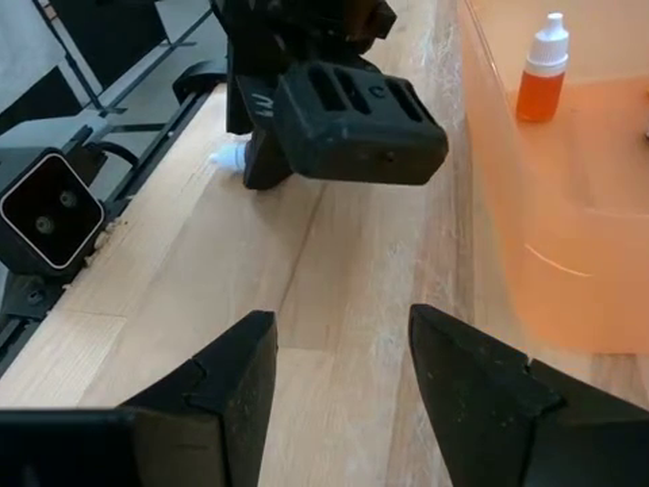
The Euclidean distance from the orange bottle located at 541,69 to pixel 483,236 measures 87 mm.
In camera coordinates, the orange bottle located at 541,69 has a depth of 205 mm.
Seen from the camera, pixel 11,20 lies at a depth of 1421 mm.
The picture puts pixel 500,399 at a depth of 68 mm.
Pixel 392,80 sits 151 mm from the camera.
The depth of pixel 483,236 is 182 mm.
